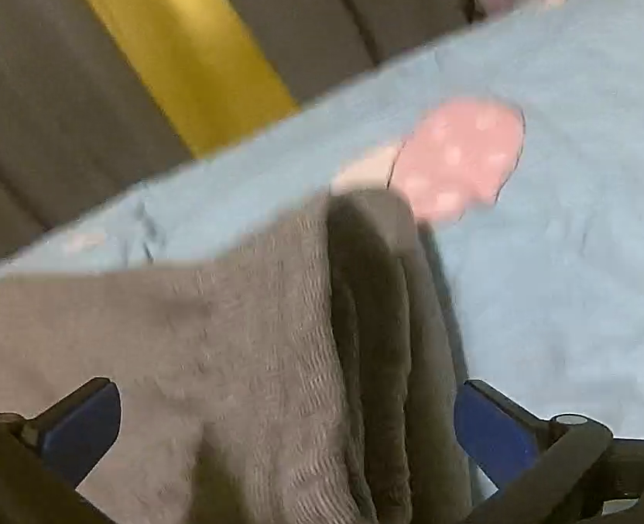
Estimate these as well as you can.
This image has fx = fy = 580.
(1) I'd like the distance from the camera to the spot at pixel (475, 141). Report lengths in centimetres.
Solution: about 36.0 centimetres
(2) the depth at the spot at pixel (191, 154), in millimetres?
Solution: about 1276 millimetres
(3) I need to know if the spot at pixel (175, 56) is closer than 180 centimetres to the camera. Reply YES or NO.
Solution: YES
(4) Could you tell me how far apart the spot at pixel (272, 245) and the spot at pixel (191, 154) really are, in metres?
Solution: about 1.098 metres
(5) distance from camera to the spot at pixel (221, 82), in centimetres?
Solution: about 115.8 centimetres
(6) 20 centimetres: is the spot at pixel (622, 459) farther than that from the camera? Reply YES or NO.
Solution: NO
